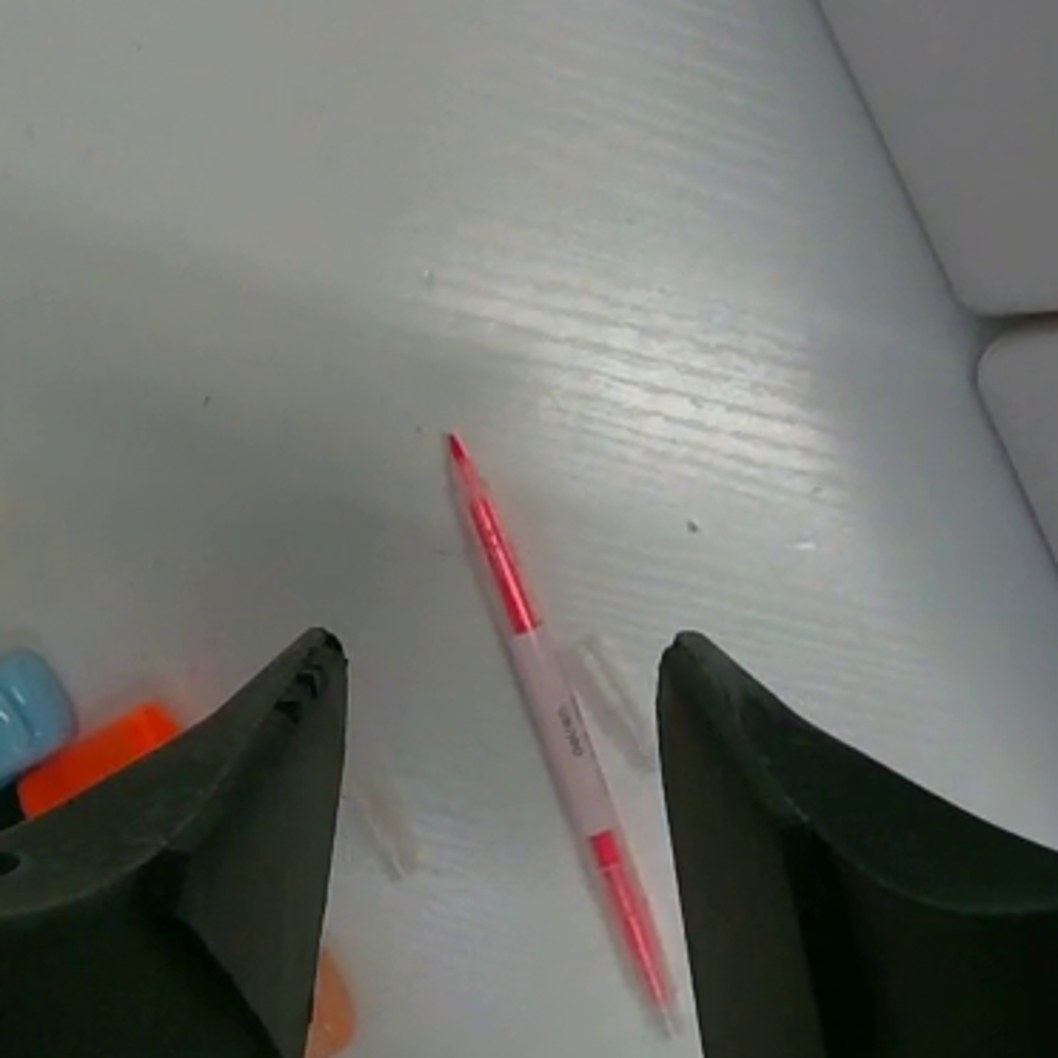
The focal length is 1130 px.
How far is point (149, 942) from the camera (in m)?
0.067
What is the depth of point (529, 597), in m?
0.247
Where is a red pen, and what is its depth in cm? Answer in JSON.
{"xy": [548, 697], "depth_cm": 24.6}
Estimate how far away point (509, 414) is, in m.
0.244
